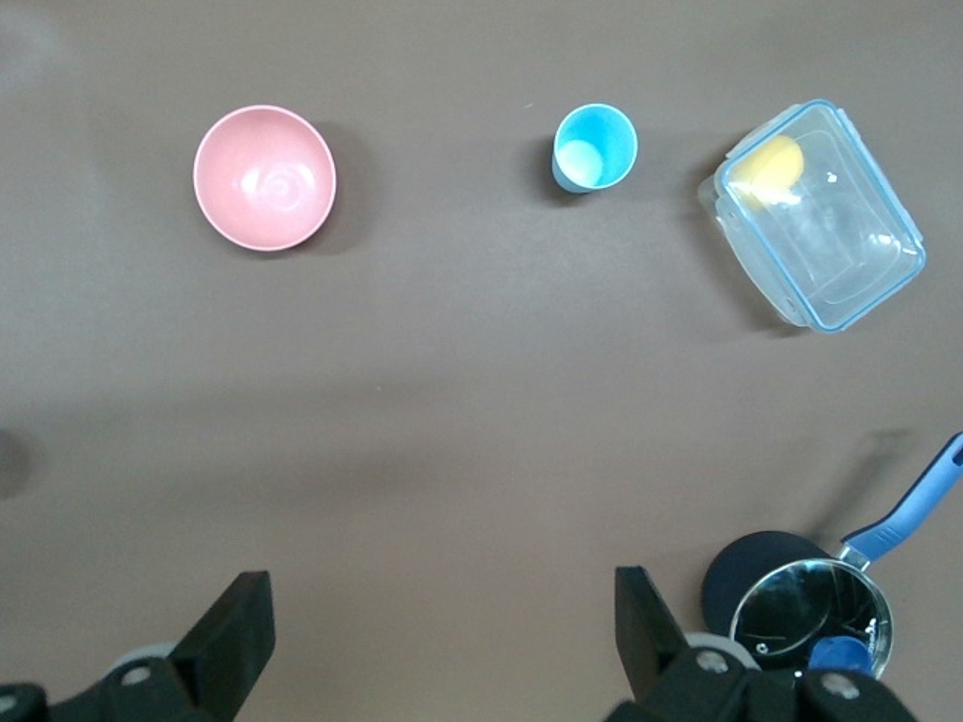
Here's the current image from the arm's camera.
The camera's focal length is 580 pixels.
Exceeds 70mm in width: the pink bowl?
yep
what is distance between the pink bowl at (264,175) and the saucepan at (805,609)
736mm
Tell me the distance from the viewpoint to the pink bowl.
592mm
